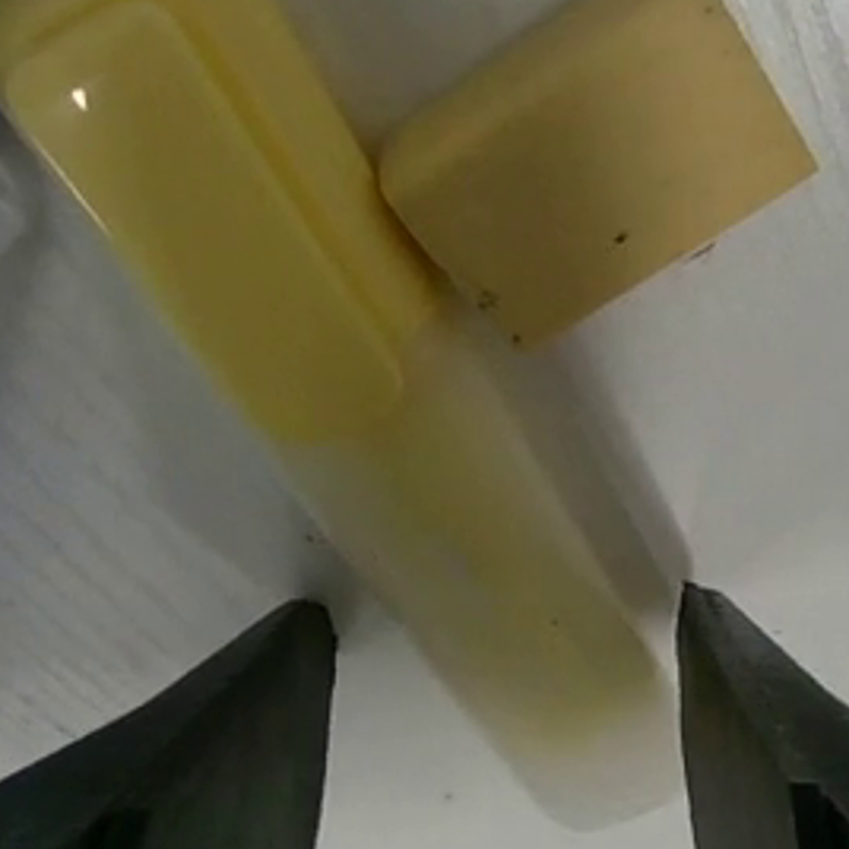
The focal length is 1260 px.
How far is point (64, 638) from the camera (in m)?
0.148
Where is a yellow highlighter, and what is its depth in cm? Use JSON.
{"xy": [137, 42], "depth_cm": 9.2}
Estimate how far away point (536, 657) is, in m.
0.139
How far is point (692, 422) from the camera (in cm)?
13.9
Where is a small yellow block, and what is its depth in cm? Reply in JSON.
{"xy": [622, 134], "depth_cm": 10.5}
